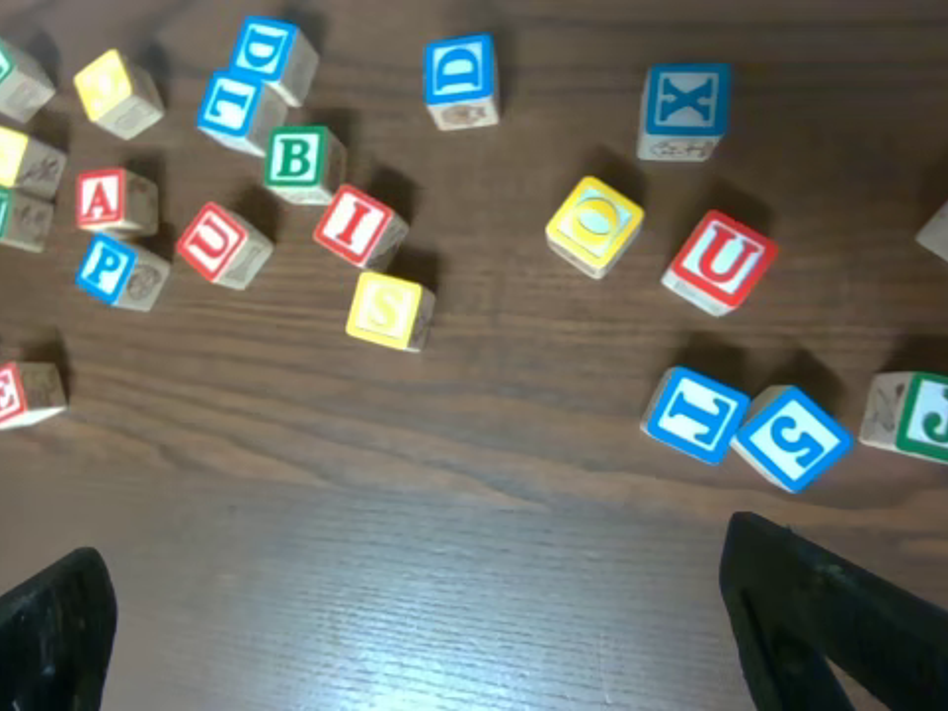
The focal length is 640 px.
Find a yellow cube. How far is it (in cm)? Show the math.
Location: (593, 228)
Opposite edges: (569, 260), (619, 193)
Size in pixels = √((619 − 569)² + (260 − 193)²) = 84 px
Real size ≈ 3.3 cm
Distance = focal length × real size / size in pixels = 640 × 3.3 / 84 = 25.1 cm
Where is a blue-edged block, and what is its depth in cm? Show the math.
Location: (790, 443)
Opposite edges: (760, 473), (817, 407)
Size in pixels = √((817 − 760)² + (473 − 407)²) = 87 px
Real size ≈ 3.2 cm
Distance = focal length × real size / size in pixels = 640 × 3.2 / 87 = 23.5 cm
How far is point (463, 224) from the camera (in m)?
0.313
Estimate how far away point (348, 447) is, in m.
0.323
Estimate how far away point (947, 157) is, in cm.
26.0
